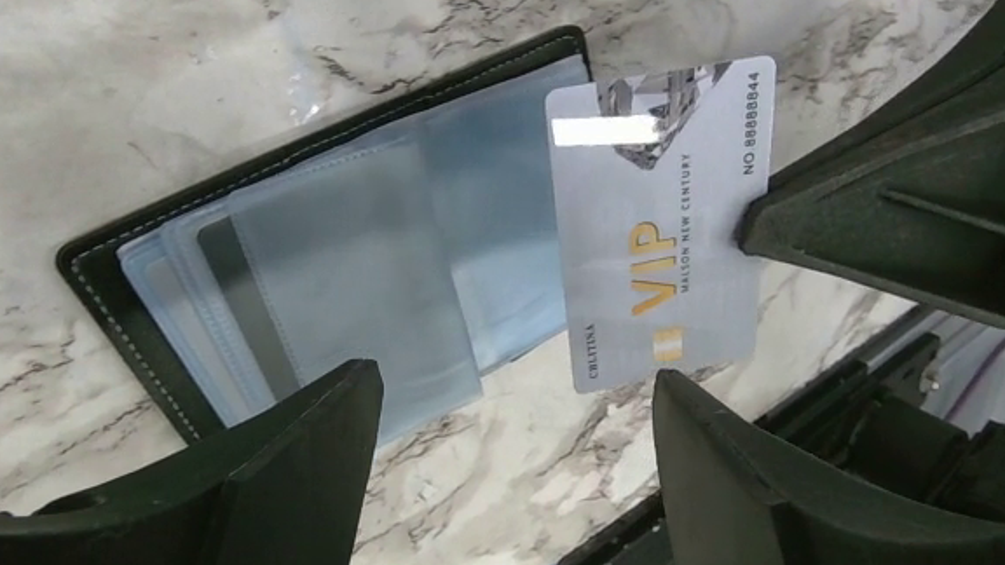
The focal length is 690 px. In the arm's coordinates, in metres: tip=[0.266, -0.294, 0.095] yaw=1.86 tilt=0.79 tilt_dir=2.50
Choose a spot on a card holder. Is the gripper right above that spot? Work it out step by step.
Card holder: at (89, 265)
Going straight down, the gripper lands at: (369, 287)
Error right in the picture ≈ -0.065 m
Error up in the picture ≈ 0.021 m
Picture right, in the arm's axes = (cos(yaw), sin(yaw)) = (cos(1.86), sin(1.86)) = (-0.285, 0.958)
Picture up, in the arm's axes = (-sin(yaw), cos(yaw)) = (-0.958, -0.285)
Move = error right × picture right + error up × picture up = -0.065 × (-0.285, 0.958) + 0.021 × (-0.958, -0.285) = (-0.002, -0.068) m
Target = tip + move = (0.266, -0.294) + (-0.002, -0.068) = (0.264, -0.362) m
Length of the move = √((-0.002)² + (-0.068)²) = 0.068 m
Lined up (within 0.02 m)? 0.068 ≥ 0.02, so no
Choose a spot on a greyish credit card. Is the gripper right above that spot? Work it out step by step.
Greyish credit card: at (660, 152)
Going straight down, the gripper lands at: (369, 287)
Error right in the picture ≈ 0.044 m
Error up in the picture ≈ 0.044 m
Picture right, in the arm's axes = (cos(yaw), sin(yaw)) = (cos(1.86), sin(1.86)) = (-0.285, 0.958)
Picture up, in the arm's axes = (-sin(yaw), cos(yaw)) = (-0.958, -0.285)
Move = error right × picture right + error up × picture up = 0.044 × (-0.285, 0.958) + 0.044 × (-0.958, -0.285) = (-0.055, 0.030) m
Target = tip + move = (0.266, -0.294) + (-0.055, 0.030) = (0.211, -0.264) m
Length of the move = √((-0.055)² + 0.030²) = 0.063 m
Lined up (within 0.02 m)? 0.063 ≥ 0.02, so no
